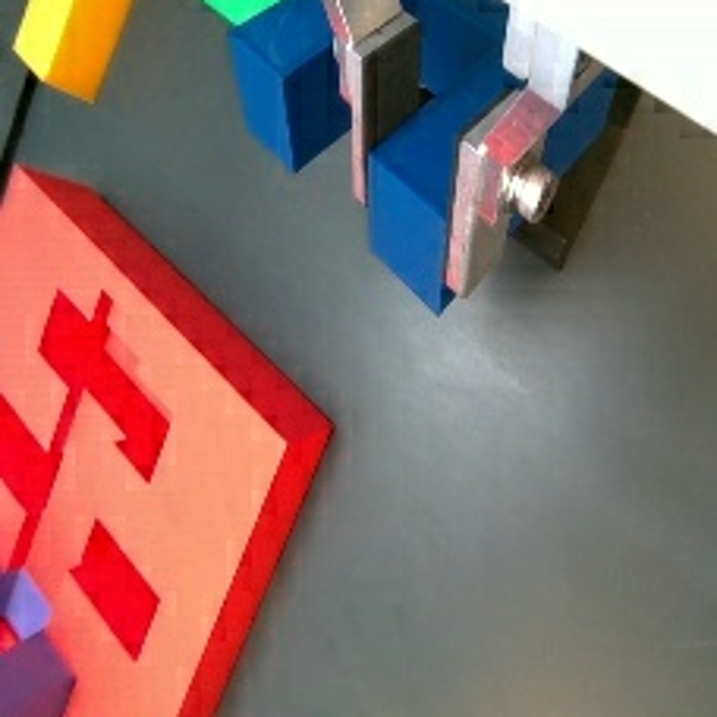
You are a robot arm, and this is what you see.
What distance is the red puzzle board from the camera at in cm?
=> Around 28 centimetres.
